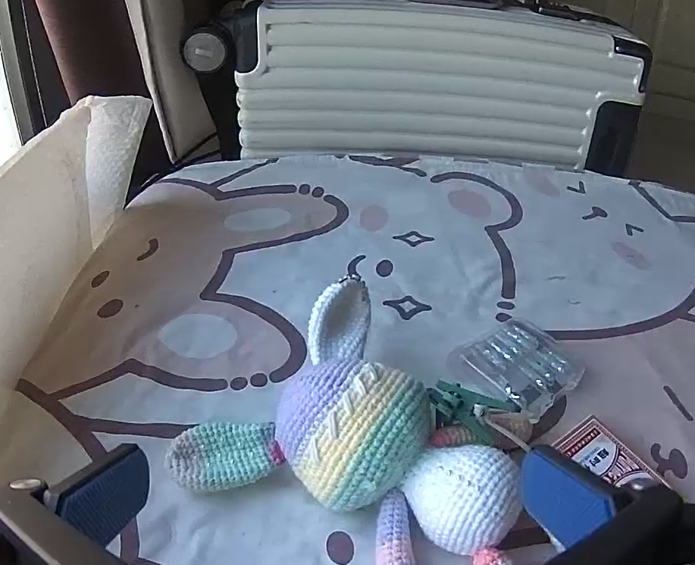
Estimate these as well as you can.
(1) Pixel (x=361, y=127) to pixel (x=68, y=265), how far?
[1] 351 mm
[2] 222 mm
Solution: [1] 351 mm
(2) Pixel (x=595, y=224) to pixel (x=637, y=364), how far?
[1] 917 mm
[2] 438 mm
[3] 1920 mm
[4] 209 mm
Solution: [4] 209 mm
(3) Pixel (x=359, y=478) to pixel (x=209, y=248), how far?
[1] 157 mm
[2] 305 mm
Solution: [2] 305 mm
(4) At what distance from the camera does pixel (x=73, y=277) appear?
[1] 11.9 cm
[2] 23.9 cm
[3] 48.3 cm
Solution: [3] 48.3 cm
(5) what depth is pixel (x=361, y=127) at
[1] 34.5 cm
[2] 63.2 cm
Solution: [2] 63.2 cm
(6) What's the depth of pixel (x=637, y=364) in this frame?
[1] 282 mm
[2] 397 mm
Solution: [2] 397 mm
